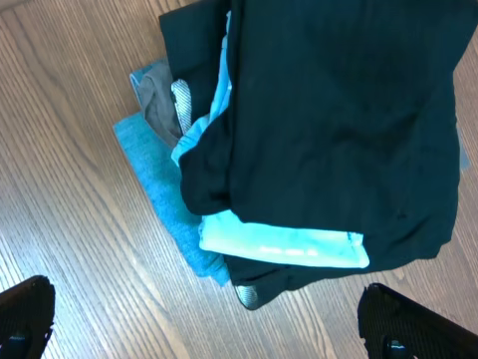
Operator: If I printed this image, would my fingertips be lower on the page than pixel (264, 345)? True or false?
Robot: false
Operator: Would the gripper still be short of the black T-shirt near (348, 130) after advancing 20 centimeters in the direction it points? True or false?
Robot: false
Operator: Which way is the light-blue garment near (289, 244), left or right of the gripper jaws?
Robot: right
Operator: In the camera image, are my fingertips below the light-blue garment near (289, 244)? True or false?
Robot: true
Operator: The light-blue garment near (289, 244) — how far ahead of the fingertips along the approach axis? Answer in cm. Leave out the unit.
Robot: 15.8
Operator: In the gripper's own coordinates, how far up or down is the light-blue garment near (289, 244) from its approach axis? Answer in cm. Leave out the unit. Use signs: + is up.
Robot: -10.2
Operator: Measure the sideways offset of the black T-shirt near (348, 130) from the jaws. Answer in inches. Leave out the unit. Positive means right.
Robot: 4.2
